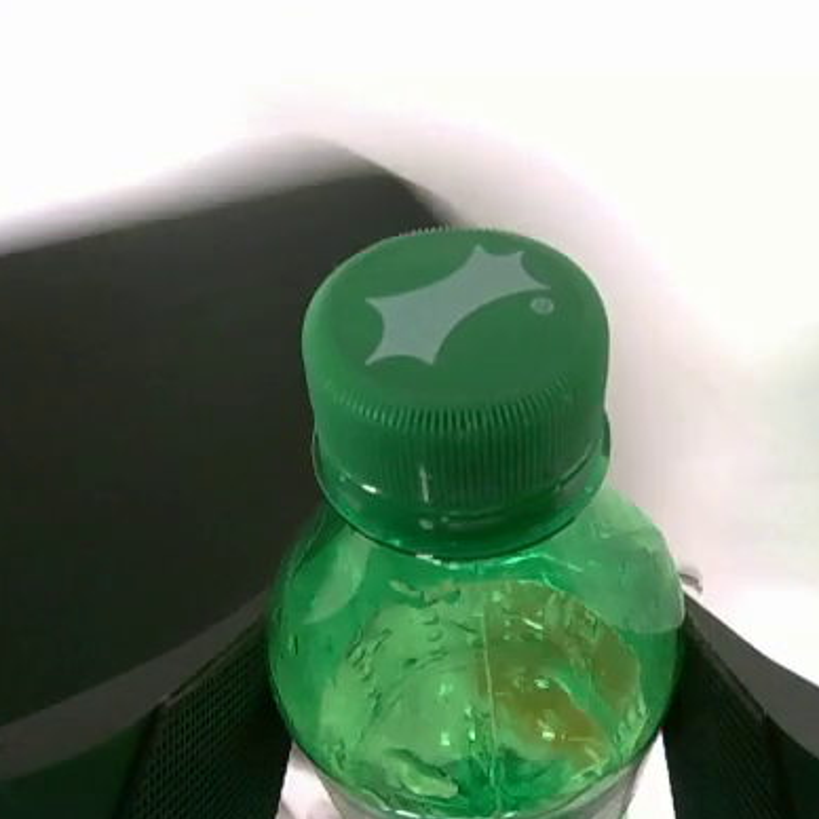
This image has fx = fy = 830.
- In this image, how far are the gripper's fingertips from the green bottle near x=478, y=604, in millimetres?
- 51 mm
